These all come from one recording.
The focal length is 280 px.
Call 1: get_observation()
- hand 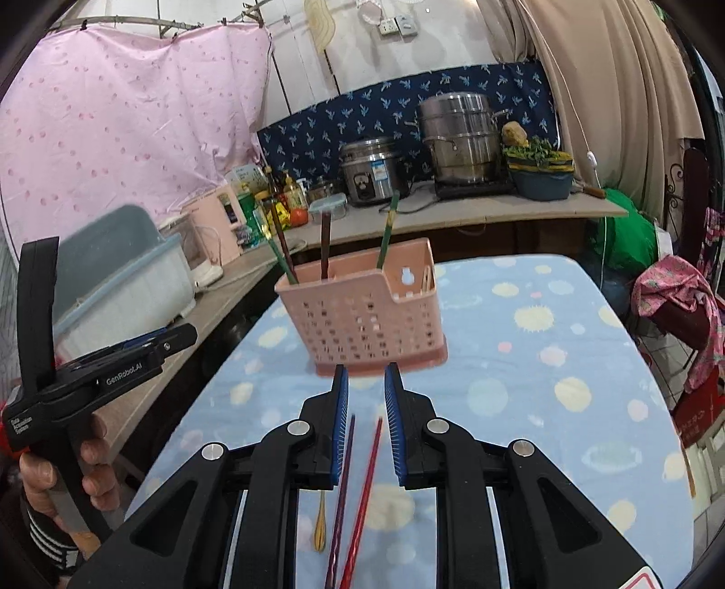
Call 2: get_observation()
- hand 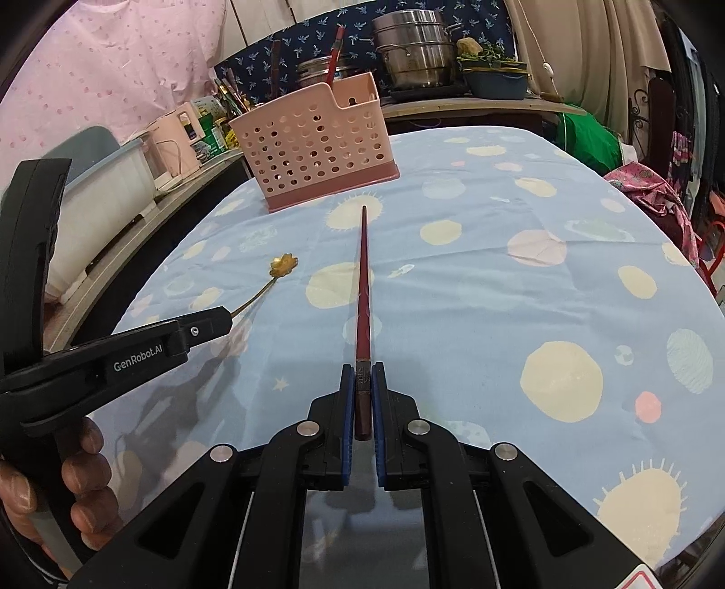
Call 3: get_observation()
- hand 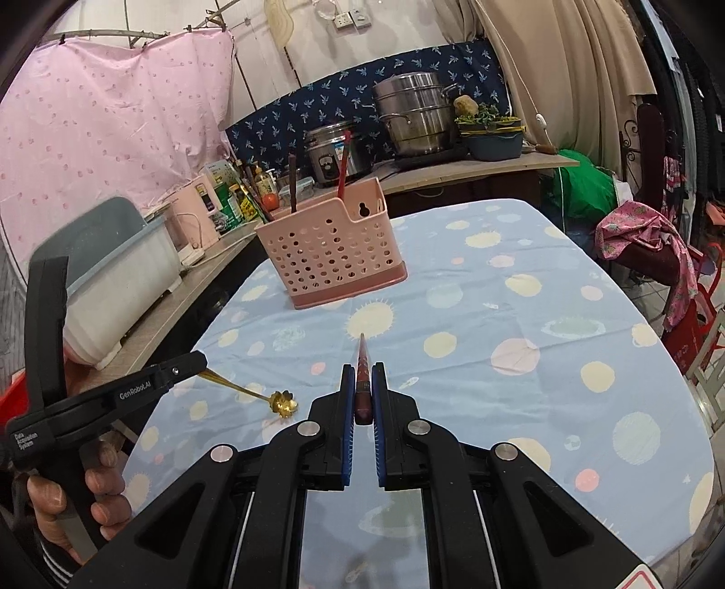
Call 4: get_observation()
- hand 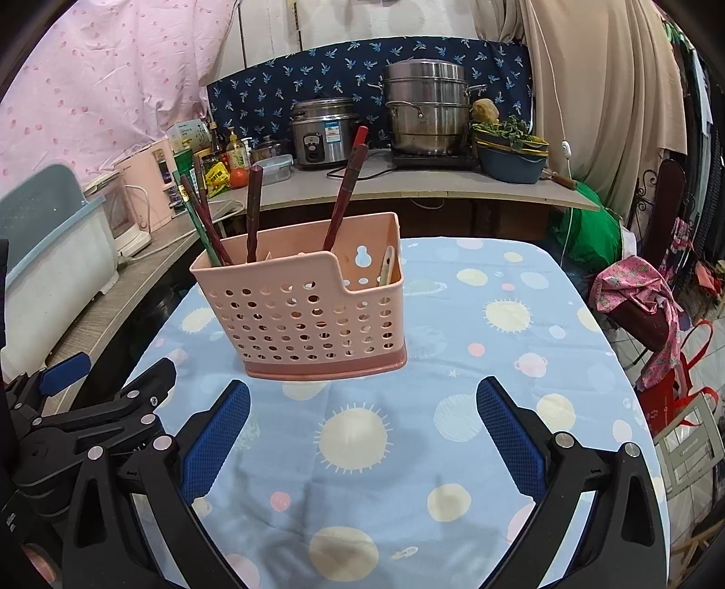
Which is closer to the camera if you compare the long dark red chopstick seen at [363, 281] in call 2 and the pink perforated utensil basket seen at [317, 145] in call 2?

the long dark red chopstick

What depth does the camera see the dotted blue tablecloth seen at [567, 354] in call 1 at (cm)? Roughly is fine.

28 cm

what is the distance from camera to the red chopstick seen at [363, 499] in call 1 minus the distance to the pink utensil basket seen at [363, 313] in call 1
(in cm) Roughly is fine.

-10 cm

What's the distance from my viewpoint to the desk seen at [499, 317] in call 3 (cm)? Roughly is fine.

28 cm

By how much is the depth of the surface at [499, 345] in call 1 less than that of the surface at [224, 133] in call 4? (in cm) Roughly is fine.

66 cm

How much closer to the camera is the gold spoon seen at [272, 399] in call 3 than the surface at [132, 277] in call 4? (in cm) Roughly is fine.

14 cm

